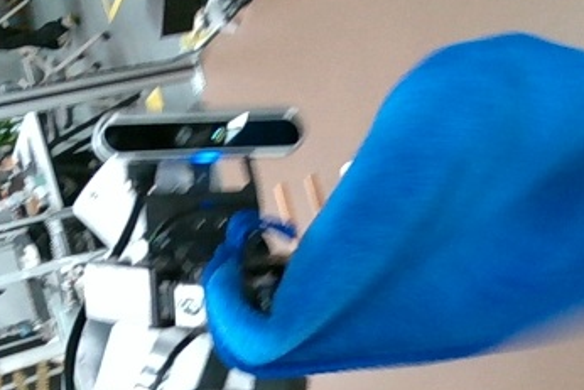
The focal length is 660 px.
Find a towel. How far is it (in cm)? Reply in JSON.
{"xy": [524, 188], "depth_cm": 24.3}
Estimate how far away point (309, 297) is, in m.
0.24
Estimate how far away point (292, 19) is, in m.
0.99
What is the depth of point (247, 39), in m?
1.15
